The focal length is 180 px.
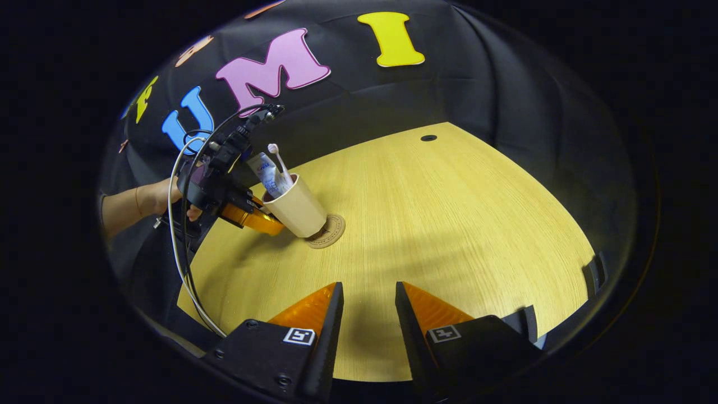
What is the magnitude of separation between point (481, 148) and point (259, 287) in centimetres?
61.4

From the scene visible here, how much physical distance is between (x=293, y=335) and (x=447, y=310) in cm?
9.4

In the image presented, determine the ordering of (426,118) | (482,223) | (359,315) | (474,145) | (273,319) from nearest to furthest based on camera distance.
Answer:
(273,319)
(359,315)
(482,223)
(474,145)
(426,118)

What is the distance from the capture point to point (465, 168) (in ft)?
1.071

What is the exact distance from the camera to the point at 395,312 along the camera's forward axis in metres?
0.178

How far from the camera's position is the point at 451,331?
0.201ft

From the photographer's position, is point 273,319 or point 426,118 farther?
point 426,118

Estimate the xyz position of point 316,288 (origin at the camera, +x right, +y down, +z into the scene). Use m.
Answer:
(-0.067, 0.142, 0.245)

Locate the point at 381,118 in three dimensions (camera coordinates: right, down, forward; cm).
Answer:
(7.3, -35.3, 55.7)

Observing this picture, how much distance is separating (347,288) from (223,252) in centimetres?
46.4

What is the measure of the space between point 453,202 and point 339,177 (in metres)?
0.315

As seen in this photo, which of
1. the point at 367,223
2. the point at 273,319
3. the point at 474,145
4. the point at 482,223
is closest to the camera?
the point at 273,319

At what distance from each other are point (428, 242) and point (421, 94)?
1.826ft

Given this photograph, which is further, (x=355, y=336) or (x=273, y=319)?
(x=355, y=336)

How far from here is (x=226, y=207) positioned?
229mm

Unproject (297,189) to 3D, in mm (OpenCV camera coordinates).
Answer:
(-101, -31, 273)

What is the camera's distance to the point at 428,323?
7.9cm

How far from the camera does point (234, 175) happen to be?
2.313ft

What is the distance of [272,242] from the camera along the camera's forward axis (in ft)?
1.233

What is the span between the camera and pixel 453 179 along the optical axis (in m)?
0.318

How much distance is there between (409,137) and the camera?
1.767ft

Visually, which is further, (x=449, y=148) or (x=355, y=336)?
(x=449, y=148)

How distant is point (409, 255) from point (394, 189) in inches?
6.84
